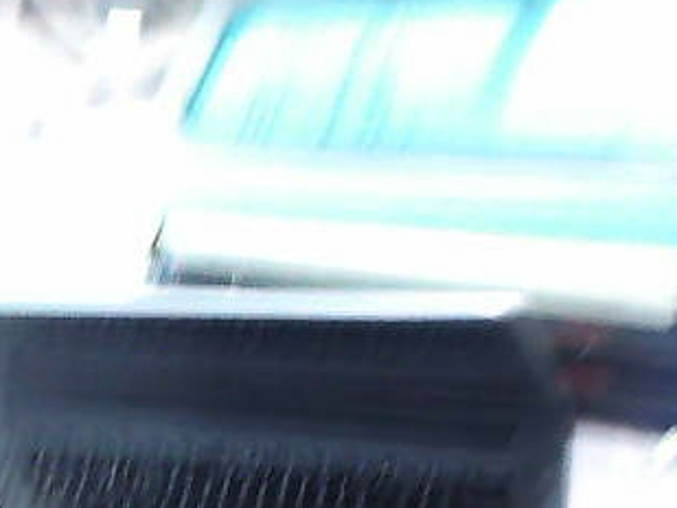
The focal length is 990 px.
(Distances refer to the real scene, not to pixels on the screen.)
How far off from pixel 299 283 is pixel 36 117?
30.5cm

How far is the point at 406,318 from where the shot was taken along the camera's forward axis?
0.47m

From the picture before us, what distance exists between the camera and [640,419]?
44.2cm

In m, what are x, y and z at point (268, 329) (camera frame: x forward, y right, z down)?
(0.493, -0.035, 0.037)

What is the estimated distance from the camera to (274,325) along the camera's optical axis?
49.0 cm

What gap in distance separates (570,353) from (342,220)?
0.393ft

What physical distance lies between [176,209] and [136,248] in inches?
4.24

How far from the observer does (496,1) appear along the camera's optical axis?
0.51 metres

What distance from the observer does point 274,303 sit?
1.608ft

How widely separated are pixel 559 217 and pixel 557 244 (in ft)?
0.04

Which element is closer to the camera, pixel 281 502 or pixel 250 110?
pixel 281 502

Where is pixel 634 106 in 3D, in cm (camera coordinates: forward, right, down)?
(44.4, 12.6, -6.2)

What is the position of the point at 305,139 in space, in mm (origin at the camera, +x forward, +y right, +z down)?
(478, -16, -54)

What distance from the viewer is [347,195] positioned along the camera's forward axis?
457mm

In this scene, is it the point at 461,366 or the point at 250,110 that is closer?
the point at 461,366

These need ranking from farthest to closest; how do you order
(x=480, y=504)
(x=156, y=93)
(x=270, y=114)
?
(x=156, y=93) → (x=270, y=114) → (x=480, y=504)

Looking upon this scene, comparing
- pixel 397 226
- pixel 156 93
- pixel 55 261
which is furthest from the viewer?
pixel 156 93

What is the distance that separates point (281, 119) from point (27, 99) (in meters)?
0.30

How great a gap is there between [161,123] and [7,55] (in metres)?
0.31

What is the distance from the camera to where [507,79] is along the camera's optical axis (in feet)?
1.55

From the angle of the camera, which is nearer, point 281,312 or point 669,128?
point 669,128

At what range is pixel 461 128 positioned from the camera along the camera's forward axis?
460mm

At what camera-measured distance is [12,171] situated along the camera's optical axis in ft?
2.20
